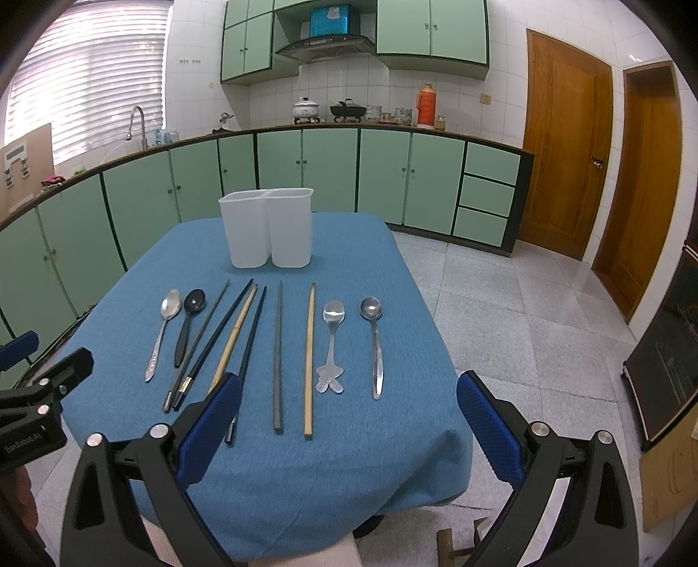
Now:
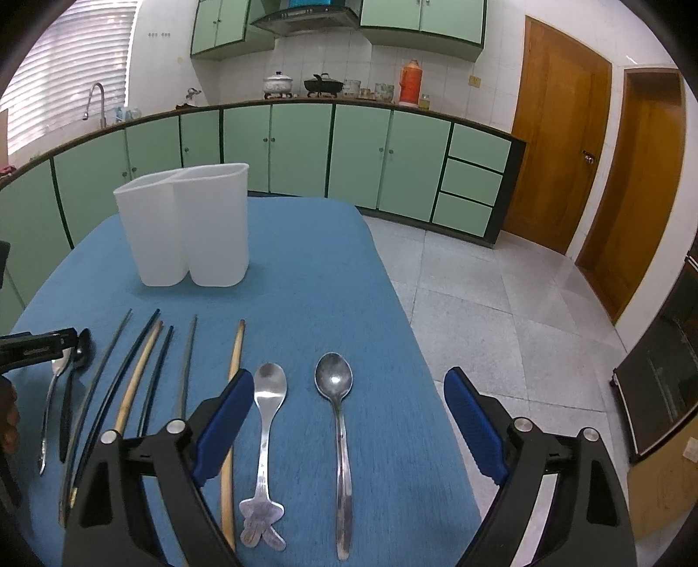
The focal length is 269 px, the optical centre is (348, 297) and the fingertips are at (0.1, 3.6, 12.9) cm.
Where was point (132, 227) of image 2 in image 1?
[231, 227]
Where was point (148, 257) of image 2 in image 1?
[241, 247]
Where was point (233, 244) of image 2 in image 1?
[304, 239]
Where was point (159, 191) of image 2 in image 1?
[254, 203]
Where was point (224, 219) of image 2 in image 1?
[300, 223]
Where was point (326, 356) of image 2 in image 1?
[367, 298]
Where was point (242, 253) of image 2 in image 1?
[308, 247]
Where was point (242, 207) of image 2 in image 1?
[309, 217]
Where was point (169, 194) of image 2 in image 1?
[261, 205]
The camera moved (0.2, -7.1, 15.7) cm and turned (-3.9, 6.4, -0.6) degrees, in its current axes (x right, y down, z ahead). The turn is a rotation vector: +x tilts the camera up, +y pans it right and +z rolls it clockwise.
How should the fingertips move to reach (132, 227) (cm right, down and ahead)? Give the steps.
Same point in image 1: (231, 227)
Lens distortion: too large to triangulate
Estimated depth ~ 20.6 cm
Right of the camera ~ -22.7 cm
Down from the camera ~ -7.3 cm
From the fingertips = (right, down, depth) - fingertips = (-22.7, -7.3, 20.6) - (0.1, 3.6, 12.9) = (-22.8, -10.9, 7.7) cm
Between the fingers? no
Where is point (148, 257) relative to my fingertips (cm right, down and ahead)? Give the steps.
Same point in image 1: (241, 247)
Lens distortion: too large to triangulate
Estimated depth ~ 23.3 cm
Right of the camera ~ -22.0 cm
Down from the camera ~ -4.4 cm
From the fingertips = (right, down, depth) - fingertips = (-22.0, -4.4, 23.3) - (0.1, 3.6, 12.9) = (-22.1, -8.0, 10.4) cm
Between the fingers? no
